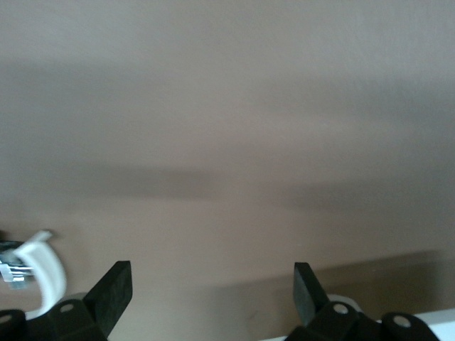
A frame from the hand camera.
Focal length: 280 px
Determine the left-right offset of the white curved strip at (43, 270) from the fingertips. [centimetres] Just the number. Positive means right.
-20.0
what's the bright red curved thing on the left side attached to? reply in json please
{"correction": "the curved thing on the left is white, not red", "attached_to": "can't tell for sure, but there's a shiny metallic piece right by it"}
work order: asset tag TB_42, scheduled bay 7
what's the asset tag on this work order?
it's TB_42
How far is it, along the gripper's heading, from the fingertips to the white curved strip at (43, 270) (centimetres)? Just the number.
14.0
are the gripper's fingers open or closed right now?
the gripper is open, with a wide gap between its two fingers.
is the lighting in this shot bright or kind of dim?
it's kind of dim, with soft shadows across the plain surface.
